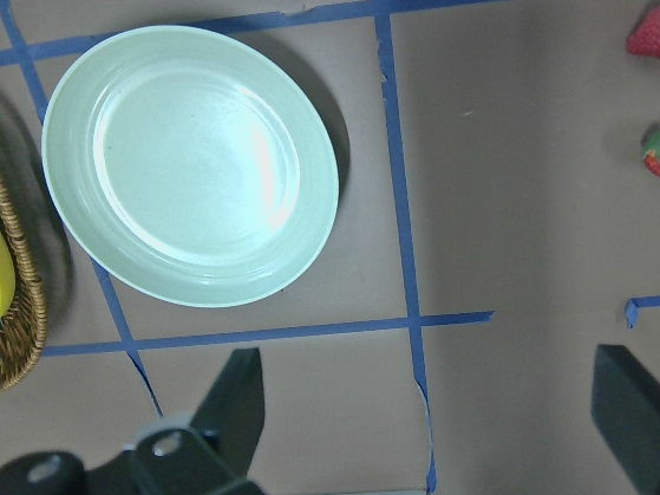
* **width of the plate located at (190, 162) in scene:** 19.5 cm
